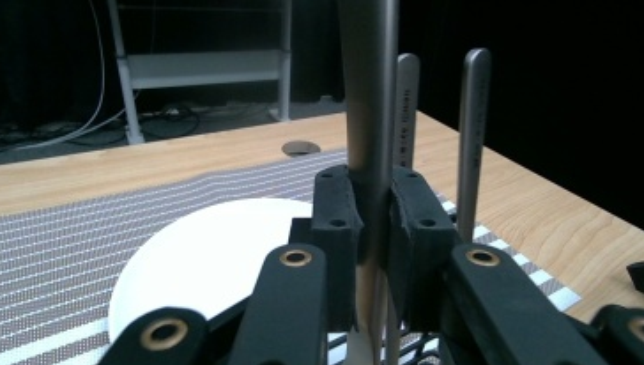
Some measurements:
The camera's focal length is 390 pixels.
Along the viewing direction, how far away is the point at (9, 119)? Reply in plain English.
I'd say 1.68 m.
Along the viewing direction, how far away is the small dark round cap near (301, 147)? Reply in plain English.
I'd say 0.50 m.
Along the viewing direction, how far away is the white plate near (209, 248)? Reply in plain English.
I'd say 0.32 m.
